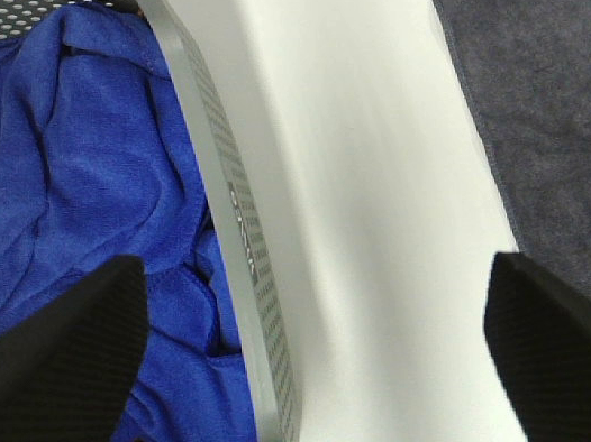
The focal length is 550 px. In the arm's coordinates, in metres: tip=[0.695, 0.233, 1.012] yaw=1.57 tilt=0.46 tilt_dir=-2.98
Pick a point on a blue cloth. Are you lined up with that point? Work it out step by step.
Blue cloth: pixel (60, 162)
Where the gripper would land: (338, 228)
Offset right in the picture: about -0.170 m
Offset up in the picture: about 0.040 m
Picture right, in the arm's axes = (cos(yaw), sin(yaw)) = (cos(1.57), sin(1.57)) = (0.001, 1.000)
Picture up, in the arm's axes = (-sin(yaw), cos(yaw)) = (-1.000, 0.001)
Move = offset right * picture right + offset up * picture up = -0.170 * (0.001, 1.000) + 0.040 * (-1.000, 0.001) = (-0.040, -0.170) m
Goal = tip + move = (0.695, 0.233) + (-0.040, -0.170) = (0.655, 0.063) m
Length of the move = sqrt((-0.040)^2 + (-0.170)^2) = 0.175 m
Lined up (within 0.02 m)? 0.175 >= 0.02, so no
